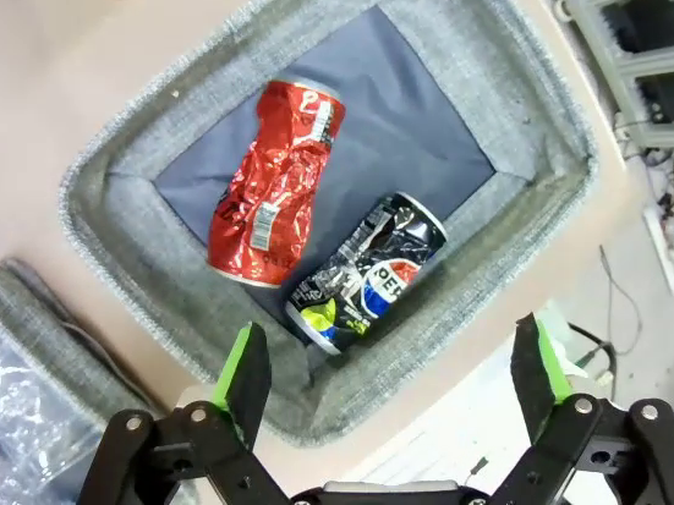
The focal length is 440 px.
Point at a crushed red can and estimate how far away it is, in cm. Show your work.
Position in the image: (259, 229)
Opposite edges: (242, 282), (309, 81)
Size in pixels = √((309 − 242)² + (282 − 81)²) = 212 px
True size ≈ 12.5 cm
Distance = focal length × true size / size in pixels = 440 × 12.5 / 212 = 25.9 cm
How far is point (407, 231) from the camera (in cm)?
28.7
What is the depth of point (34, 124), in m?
0.25
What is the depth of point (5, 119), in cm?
23.8
